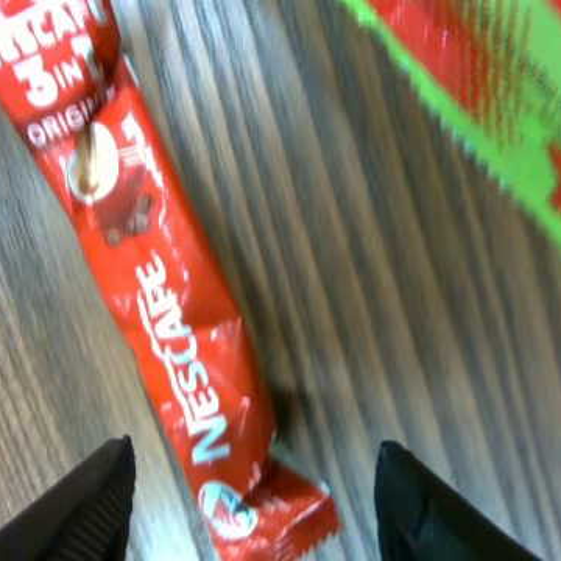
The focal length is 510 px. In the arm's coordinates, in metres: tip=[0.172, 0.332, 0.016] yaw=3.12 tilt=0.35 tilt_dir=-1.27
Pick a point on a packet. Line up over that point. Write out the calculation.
Packet: pixel (38, 44)
Going straight down, the gripper lands at: (262, 428)
Gap right in the image ≈ -0.048 m
Gap up in the image ≈ 0.083 m
Image right, in the arm's axes = (cos(yaw), sin(yaw)) = (cos(3.12), sin(3.12)) = (-1.000, 0.022)
Image up, in the arm's axes = (-sin(yaw), cos(yaw)) = (-0.022, -1.000)
Move = gap right × image right + gap up × image up = -0.048 × (-1.000, 0.022) + 0.083 × (-0.022, -1.000) = (0.046, -0.084) m
New position = tip + move = (0.172, 0.332) + (0.046, -0.084) = (0.218, 0.248) m
Length of the move = √(0.046² + (-0.084)²) = 0.096 m
Lined up before moving (within 0.02 m)? 0.096 ≥ 0.02, so no
